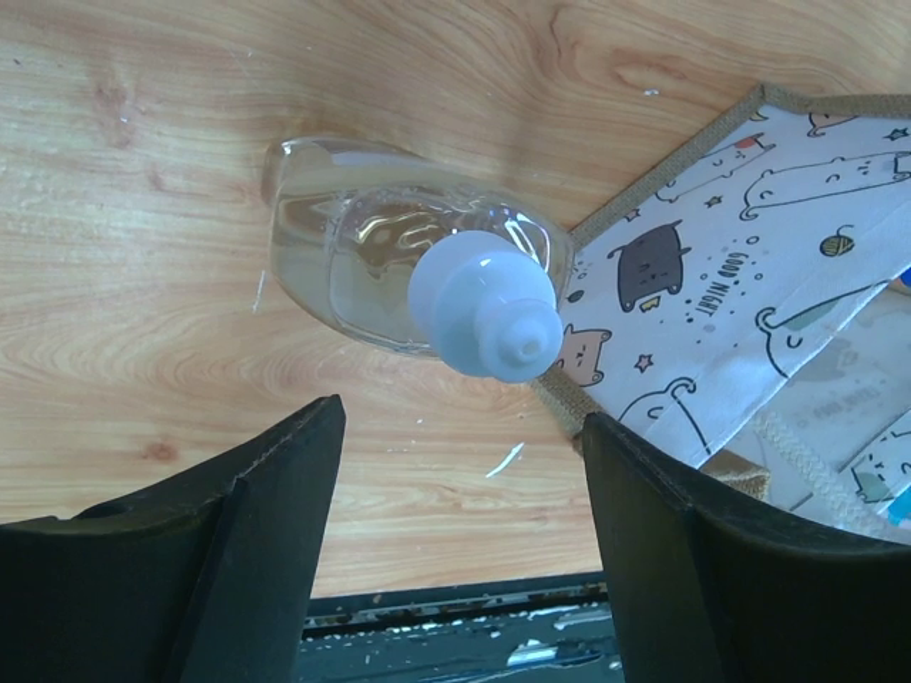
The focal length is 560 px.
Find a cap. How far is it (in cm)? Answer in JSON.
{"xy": [481, 299], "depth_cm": 11.2}
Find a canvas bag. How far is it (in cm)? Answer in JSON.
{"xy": [735, 259], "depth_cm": 24.2}
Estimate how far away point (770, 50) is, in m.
0.322
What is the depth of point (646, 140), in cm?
31.8
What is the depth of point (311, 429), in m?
0.119
